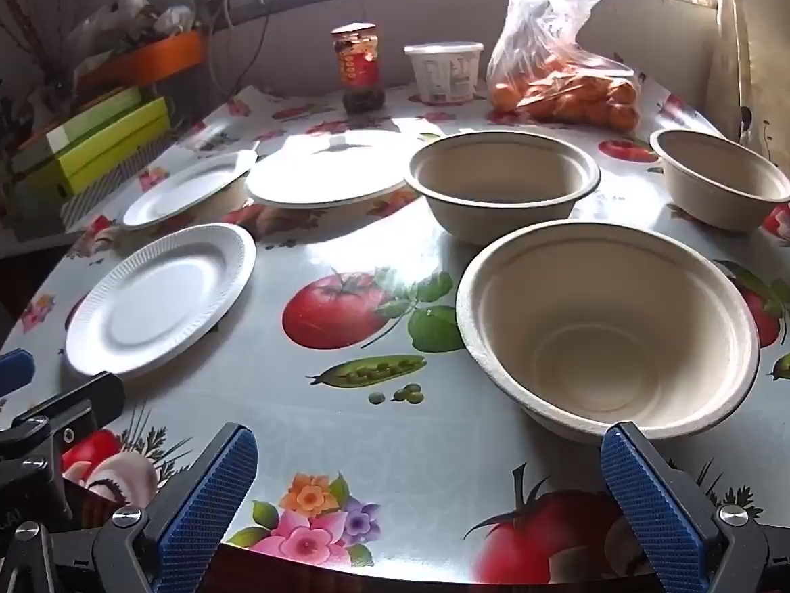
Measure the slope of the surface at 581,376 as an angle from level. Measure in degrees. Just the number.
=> 4
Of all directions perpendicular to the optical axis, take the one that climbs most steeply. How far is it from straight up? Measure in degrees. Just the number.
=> 40
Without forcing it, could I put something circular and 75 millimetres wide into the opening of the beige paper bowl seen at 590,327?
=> Yes
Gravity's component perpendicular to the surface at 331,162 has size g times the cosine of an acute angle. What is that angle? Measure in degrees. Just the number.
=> 13
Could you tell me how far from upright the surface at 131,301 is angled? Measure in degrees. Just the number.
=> 88
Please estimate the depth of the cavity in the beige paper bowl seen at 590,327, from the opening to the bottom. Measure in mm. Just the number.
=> 46
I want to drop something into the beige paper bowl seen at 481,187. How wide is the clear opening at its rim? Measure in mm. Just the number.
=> 119
